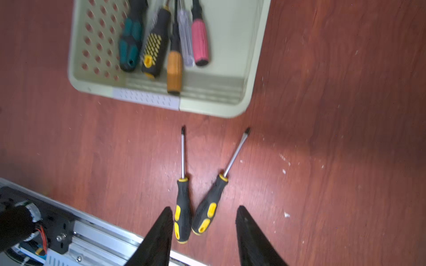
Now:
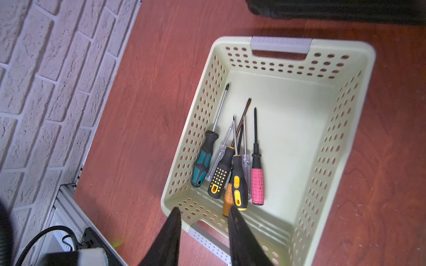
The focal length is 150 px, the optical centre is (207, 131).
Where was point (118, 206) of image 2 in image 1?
[38, 145]
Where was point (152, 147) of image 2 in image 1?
[67, 54]
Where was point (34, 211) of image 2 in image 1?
out of view
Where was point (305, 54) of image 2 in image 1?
out of view
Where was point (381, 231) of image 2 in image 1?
[324, 49]
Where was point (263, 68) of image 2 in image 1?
out of view
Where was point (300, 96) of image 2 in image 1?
out of view
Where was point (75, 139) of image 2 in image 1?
out of view
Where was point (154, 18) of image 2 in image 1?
out of view
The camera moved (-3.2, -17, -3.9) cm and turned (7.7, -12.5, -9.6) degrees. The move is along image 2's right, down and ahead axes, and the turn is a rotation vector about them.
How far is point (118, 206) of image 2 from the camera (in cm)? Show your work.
Same point in image 1: (38, 145)
Lens distortion: small, but non-square pixels can throw off triangulation
Estimated depth ≈ 40.8 cm
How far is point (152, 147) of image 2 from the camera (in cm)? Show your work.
Same point in image 1: (67, 54)
Lens distortion: small, but non-square pixels can throw off triangulation
Estimated depth ≈ 38.9 cm
